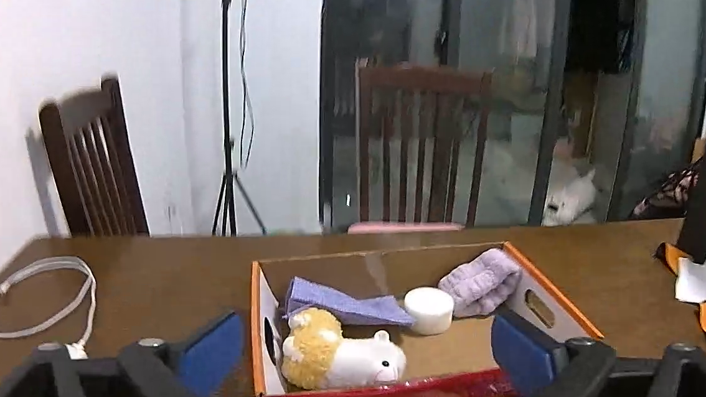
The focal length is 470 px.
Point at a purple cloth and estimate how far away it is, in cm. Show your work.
Pixel: (302, 292)
Edge pixels: (286, 296), (405, 311)
Size in the image = √((405 − 286)² + (311 − 296)²) = 120 px
Actual size ≈ 14.0 cm
Depth = focal length × actual size / size in the image = 470 × 14.0 / 120 = 54.8 cm
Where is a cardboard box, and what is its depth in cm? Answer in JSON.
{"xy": [465, 359], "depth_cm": 49.6}
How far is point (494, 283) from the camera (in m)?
0.561
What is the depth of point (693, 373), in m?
0.076
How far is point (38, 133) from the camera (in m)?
0.738
